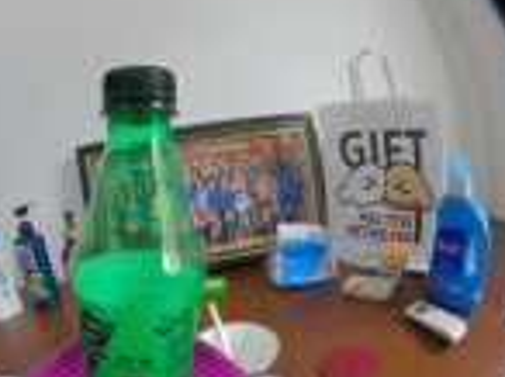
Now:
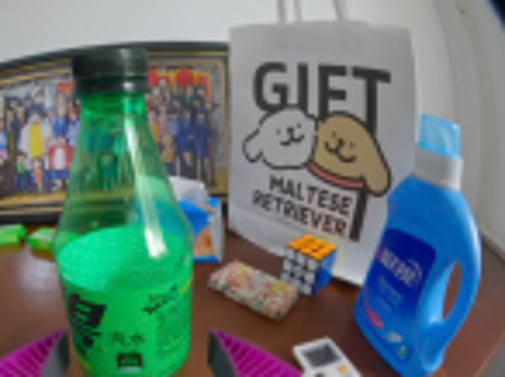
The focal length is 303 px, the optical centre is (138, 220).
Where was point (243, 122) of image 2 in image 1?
[335, 177]
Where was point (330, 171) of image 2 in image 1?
[397, 201]
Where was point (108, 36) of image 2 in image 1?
[212, 112]
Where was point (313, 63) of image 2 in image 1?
[379, 130]
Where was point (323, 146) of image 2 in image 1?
[391, 186]
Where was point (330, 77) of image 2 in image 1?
[391, 139]
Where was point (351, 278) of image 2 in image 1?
[419, 268]
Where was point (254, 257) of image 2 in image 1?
[358, 271]
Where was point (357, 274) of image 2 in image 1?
[423, 264]
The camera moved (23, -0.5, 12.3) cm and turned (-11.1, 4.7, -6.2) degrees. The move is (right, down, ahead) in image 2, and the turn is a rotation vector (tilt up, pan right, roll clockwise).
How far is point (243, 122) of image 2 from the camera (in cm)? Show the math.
Match in image 1: (335, 177)
Lens distortion: too large to triangulate
Depth ≈ 43.9 cm
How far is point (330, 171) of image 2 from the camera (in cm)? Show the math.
Match in image 1: (397, 201)
Lens distortion: too large to triangulate
Depth ≈ 33.4 cm
